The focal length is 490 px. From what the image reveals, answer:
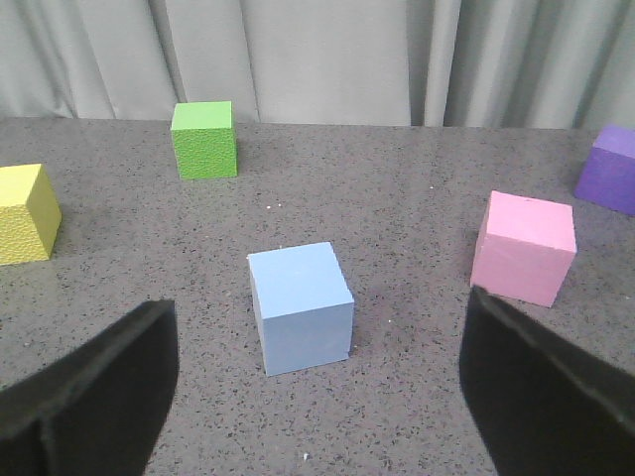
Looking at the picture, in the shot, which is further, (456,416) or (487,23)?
(487,23)

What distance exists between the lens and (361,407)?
0.316 metres

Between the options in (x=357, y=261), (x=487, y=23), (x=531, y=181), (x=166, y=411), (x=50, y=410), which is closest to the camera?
(x=50, y=410)

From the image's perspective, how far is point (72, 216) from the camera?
1.542ft

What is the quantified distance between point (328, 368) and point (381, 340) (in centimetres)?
4.6

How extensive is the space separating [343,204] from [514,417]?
407mm

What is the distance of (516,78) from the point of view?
62.8 cm

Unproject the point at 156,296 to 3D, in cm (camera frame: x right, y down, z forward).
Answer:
(-13.0, 6.4, 39.1)

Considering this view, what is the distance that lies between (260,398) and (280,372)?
22 millimetres

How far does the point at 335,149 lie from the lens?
58.0 cm

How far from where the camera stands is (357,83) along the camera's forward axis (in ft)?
1.969

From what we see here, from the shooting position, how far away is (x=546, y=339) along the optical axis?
0.276 ft

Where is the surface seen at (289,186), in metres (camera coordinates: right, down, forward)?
(-0.031, -0.031, 0.515)

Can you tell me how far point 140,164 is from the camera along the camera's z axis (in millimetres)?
546

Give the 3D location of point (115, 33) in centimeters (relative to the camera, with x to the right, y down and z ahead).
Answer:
(-23.1, -20.8, 55.8)

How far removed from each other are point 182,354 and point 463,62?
0.483 metres

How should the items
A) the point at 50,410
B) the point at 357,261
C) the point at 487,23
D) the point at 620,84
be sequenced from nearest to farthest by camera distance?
the point at 50,410, the point at 357,261, the point at 487,23, the point at 620,84

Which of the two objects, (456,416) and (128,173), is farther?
(128,173)

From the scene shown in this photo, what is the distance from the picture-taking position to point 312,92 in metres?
0.613

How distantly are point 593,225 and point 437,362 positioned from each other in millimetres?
238

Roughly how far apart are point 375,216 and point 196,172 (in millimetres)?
196

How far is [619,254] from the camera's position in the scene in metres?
0.437

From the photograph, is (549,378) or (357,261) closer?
(549,378)
